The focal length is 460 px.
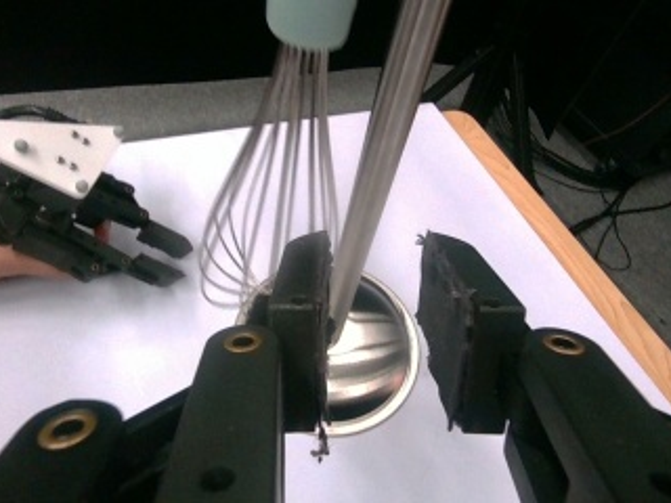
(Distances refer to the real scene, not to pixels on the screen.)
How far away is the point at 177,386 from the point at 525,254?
13.31 inches

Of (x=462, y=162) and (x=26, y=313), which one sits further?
(x=462, y=162)

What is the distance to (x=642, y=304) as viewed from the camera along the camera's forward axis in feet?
4.127

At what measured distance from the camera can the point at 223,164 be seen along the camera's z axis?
0.463 metres

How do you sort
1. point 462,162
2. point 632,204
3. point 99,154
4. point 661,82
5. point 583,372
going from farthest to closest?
point 632,204 > point 661,82 > point 462,162 > point 99,154 > point 583,372

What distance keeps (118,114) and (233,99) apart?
34.0 cm

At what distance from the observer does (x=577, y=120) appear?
5.076ft

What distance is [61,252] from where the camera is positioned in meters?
0.294

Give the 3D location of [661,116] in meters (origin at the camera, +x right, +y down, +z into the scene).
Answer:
(0.938, -0.390, 1.311)

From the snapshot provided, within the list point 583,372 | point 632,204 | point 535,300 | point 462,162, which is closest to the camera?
point 583,372

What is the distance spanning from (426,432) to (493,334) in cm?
28.7

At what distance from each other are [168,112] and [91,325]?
115.6 cm

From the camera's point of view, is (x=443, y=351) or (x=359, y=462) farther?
(x=359, y=462)

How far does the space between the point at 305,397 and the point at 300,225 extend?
0.357 m

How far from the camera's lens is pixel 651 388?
15.01 inches

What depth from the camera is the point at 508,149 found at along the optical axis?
1506mm

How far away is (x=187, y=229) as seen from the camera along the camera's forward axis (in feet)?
1.344

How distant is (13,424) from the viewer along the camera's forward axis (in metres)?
0.296

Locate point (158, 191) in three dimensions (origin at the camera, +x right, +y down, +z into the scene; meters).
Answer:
(-0.168, -0.057, 0.429)

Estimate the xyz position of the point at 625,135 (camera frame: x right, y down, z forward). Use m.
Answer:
(0.907, -0.364, 1.423)

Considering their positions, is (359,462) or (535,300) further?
(535,300)

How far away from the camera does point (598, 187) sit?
1.526 m

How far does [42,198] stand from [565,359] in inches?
11.70
